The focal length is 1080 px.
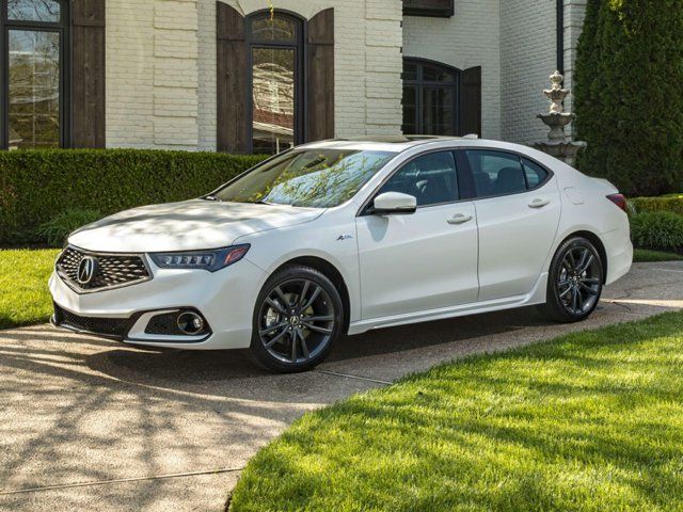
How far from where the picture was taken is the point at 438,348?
7863 mm

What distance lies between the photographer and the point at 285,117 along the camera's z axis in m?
17.0

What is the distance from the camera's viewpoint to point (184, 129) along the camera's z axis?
15.9 meters

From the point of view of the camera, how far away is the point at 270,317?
6.77 m

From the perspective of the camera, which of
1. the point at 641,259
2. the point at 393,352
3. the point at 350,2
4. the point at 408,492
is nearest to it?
the point at 408,492

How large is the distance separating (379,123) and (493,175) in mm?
9066

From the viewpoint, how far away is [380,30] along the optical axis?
1725 centimetres

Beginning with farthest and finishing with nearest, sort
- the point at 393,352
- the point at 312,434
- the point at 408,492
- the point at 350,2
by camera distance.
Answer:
the point at 350,2, the point at 393,352, the point at 312,434, the point at 408,492

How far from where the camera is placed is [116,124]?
15.6 m

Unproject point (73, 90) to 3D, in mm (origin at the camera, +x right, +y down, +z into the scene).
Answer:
(-3819, -2361, 15336)

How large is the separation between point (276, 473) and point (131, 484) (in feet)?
2.03

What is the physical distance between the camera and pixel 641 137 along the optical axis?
17781 mm

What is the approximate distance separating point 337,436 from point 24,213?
9812 mm

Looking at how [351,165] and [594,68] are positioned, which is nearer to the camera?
[351,165]

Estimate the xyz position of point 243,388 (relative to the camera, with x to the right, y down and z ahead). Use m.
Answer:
(-0.59, 0.80, 6.48)

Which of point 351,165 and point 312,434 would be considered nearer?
point 312,434

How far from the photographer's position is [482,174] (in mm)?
8250

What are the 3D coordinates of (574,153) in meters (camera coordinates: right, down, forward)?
(3.42, -1.51, 15.82)

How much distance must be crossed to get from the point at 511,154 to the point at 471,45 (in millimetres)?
12433

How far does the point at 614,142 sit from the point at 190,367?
41.4 ft

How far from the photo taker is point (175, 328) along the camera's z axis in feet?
21.3

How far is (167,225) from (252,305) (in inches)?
32.0

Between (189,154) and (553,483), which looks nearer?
(553,483)
